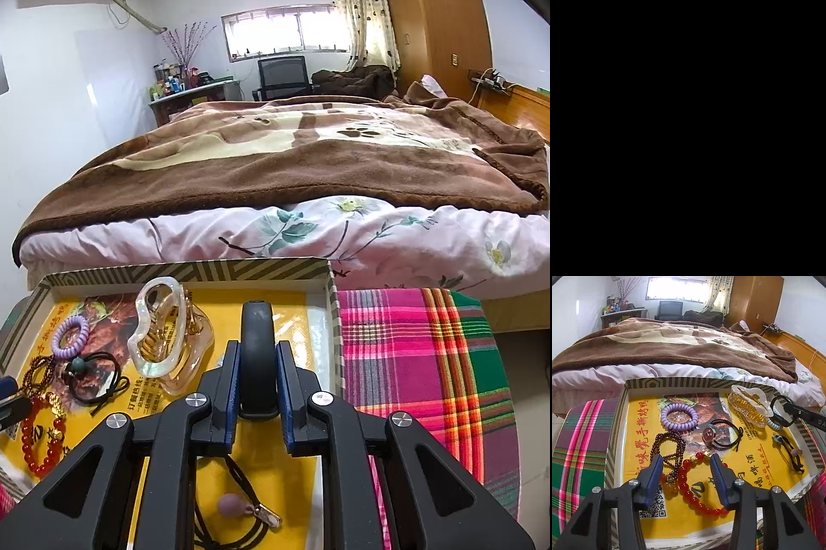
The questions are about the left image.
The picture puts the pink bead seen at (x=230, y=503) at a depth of 93 mm.
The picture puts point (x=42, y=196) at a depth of 962 mm.
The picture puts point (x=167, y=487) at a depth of 37 mm.
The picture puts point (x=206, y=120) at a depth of 883 mm.
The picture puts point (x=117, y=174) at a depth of 591 mm.
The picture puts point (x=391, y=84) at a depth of 1596 mm.
